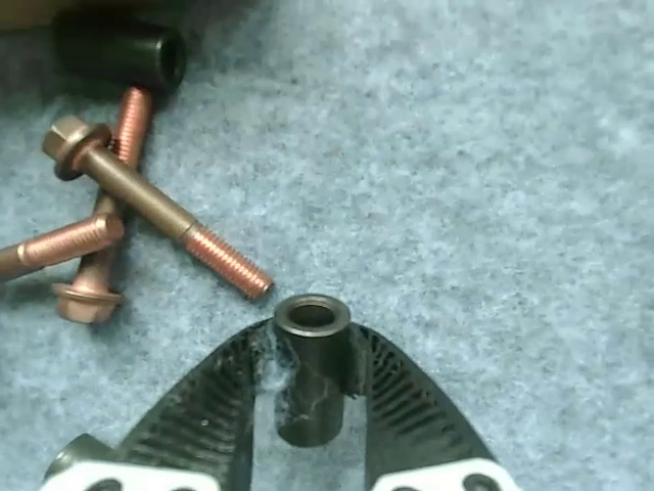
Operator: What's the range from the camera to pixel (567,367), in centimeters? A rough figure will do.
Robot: 14 cm
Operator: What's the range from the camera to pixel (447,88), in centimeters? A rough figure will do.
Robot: 14 cm
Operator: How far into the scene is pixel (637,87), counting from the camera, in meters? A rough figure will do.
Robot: 0.14 m
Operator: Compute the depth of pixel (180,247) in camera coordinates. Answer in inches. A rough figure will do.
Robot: 6 in
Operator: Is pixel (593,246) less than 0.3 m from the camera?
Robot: yes
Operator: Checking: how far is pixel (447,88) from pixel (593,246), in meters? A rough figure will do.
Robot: 0.06 m
